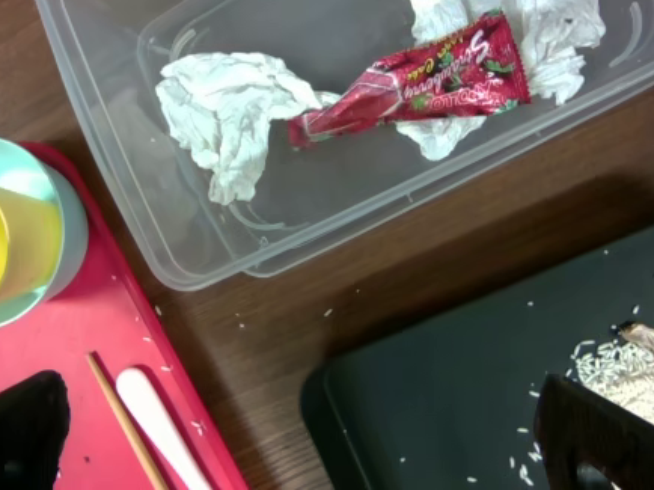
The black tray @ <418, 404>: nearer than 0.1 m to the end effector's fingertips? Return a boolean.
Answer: false
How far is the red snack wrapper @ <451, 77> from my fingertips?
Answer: 22.5 cm
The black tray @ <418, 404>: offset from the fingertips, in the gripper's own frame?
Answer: 7.0 cm to the right, 15.7 cm down, 15.3 cm forward
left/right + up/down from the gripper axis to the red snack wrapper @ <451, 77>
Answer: 8.2 cm to the right, 2.9 cm up
